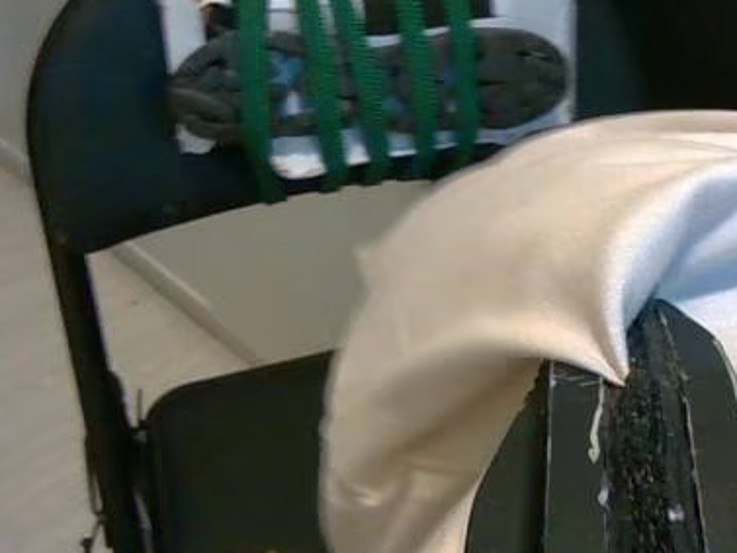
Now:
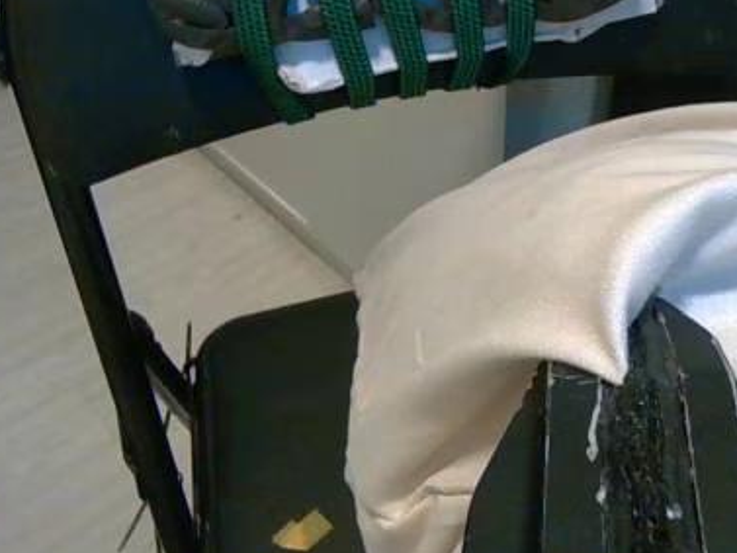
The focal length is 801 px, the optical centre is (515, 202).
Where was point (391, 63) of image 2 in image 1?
[363, 157]
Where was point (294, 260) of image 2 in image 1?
[194, 345]
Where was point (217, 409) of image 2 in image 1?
[169, 466]
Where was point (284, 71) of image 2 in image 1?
[275, 160]
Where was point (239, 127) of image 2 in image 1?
[221, 207]
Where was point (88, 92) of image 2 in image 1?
[102, 173]
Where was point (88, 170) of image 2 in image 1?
[94, 240]
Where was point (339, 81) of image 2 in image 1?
[320, 169]
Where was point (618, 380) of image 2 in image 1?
moved
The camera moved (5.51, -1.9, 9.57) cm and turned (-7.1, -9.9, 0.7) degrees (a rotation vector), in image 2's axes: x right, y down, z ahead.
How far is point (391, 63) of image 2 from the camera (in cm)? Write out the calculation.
Same point in image 1: (363, 157)
Lens distortion: small
Corrected for the turn = (363, 157) rotated by (7.1, 9.9, -0.7) degrees = (501, 59)
Shift in x = 501 - 391 = 110 px
Pixels from centre = 501 - 515 = -14 px
Depth = (focal length * move right - pixels from centre * move ahead) / shift = (801 * 5.51 - (-14) * 9.57) / 110 = (4413.51 - (-133.98)) / 110 = 4547.49 / 110 = 41.3 cm
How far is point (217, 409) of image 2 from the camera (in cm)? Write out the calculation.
Same point in image 1: (169, 466)
Lens distortion: small
Corrected for the turn = (169, 466) rotated by (7.1, 9.9, -0.7) degrees = (334, 351)
Shift in x = 334 - 217 = 117 px
Pixels from centre = 334 - 515 = -181 px
Depth = (focal length * move right - pixels from centre * move ahead) / shift = (801 * 5.51 - (-181) * 9.57) / 117 = (4413.51 - (-1732.17)) / 117 = 6145.68 / 117 = 52.5 cm
